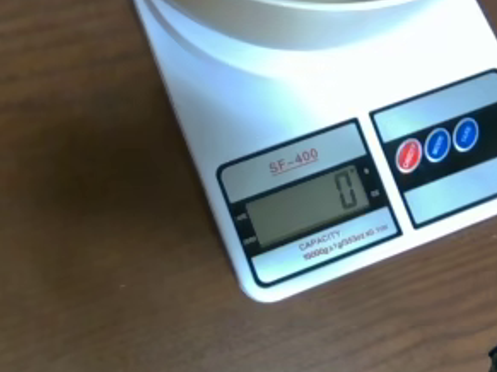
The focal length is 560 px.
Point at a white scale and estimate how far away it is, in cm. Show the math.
Position in the image: (362, 142)
Opposite edges: (187, 138), (486, 22)
Apparent size = √((486 − 187)² + (138 − 22)²) = 321 px
Actual size ≈ 15.0 cm
Distance = focal length × actual size / apparent size = 560 × 15.0 / 321 = 26.2 cm
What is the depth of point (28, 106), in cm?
26.2
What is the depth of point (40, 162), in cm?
25.6
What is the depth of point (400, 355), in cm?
24.3
